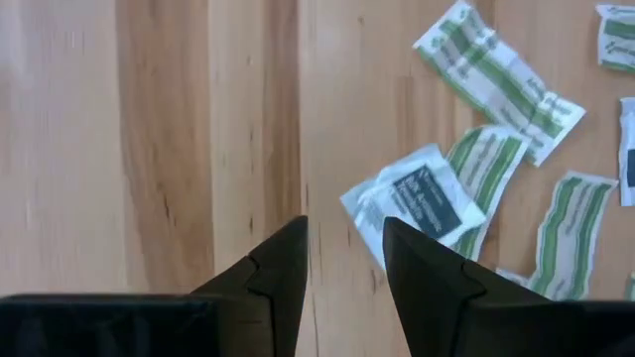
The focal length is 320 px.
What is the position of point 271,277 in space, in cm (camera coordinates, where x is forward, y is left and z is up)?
(6.5, 1.0, -2.0)

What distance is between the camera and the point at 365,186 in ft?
0.536

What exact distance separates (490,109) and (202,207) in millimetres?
154

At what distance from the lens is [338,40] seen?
158 millimetres

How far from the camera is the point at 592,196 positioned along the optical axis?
169 millimetres

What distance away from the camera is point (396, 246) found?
9.1 cm

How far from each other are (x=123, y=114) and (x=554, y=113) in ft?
0.712

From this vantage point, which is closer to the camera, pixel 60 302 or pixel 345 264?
pixel 60 302

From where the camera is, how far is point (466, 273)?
0.067m

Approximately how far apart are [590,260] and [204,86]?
22.1 centimetres

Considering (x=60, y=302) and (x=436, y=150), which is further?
(x=436, y=150)

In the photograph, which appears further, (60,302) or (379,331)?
(379,331)

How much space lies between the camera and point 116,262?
0.159m

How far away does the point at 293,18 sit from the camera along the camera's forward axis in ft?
0.514

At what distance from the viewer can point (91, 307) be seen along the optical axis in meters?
0.034

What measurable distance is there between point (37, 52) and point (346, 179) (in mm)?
160

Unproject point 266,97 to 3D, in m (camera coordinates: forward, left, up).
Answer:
(0.158, 0.026, 0.041)
